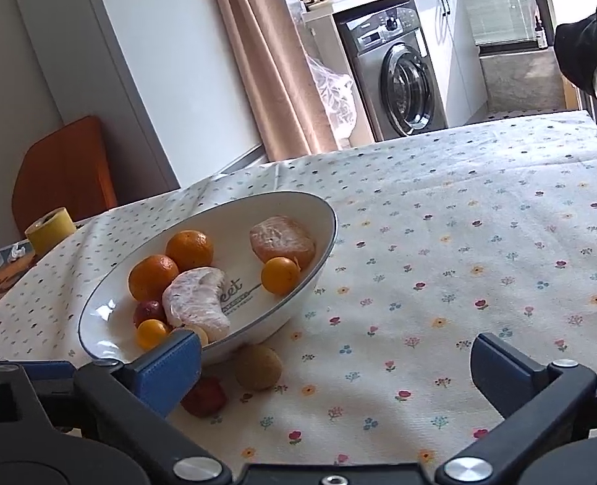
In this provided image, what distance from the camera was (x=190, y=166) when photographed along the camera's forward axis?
1.208 meters

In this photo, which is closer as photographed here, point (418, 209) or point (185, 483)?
point (185, 483)

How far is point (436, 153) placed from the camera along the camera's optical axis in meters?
0.462

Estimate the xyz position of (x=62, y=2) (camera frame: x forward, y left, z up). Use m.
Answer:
(1.056, 0.687, 0.666)

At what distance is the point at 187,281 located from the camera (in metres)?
0.349

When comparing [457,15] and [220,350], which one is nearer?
[220,350]

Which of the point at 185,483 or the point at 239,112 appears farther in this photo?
the point at 239,112

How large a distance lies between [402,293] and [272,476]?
23.7 centimetres

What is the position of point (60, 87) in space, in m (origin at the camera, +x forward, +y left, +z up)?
(1.299, 0.783, 0.492)

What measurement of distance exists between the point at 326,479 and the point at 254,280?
297mm

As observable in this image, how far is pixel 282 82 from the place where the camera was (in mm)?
1311

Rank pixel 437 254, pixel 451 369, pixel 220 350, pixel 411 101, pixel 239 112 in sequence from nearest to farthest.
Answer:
pixel 451 369
pixel 220 350
pixel 437 254
pixel 239 112
pixel 411 101

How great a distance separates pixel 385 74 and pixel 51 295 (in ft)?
5.328

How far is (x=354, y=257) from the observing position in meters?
0.342

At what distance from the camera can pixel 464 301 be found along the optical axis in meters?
0.255

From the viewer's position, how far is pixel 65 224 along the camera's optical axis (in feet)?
2.174

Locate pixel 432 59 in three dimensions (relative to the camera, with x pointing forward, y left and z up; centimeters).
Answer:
(206.6, -64.6, 89.6)

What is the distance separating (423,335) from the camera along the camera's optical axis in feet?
0.804

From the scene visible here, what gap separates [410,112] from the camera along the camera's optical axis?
1.938 metres

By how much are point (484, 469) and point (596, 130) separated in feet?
1.467

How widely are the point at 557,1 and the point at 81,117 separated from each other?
2547mm

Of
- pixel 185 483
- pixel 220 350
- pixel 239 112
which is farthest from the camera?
pixel 239 112

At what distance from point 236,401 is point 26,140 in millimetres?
1463
